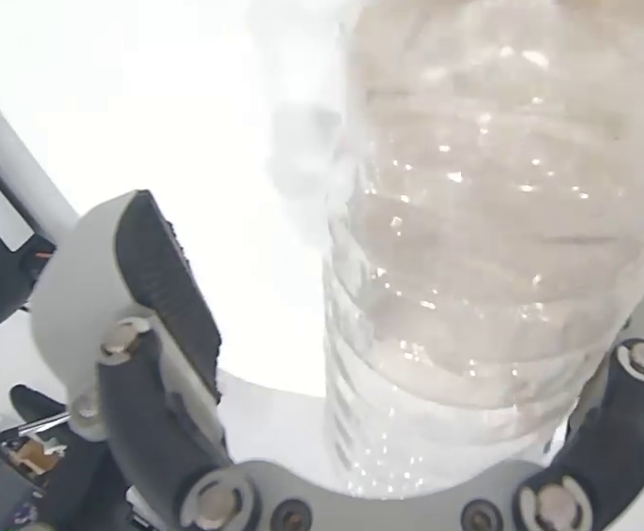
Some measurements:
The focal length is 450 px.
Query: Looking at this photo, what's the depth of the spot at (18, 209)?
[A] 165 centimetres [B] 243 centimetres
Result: A
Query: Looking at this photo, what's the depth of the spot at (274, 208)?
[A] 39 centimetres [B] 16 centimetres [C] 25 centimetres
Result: B
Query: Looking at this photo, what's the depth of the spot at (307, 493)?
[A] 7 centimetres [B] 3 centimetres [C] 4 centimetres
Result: A
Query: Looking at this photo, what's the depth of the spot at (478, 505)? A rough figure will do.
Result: 6 centimetres
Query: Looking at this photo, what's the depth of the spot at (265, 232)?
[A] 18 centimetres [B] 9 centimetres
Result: A
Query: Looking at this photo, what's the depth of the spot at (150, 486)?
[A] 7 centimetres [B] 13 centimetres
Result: A
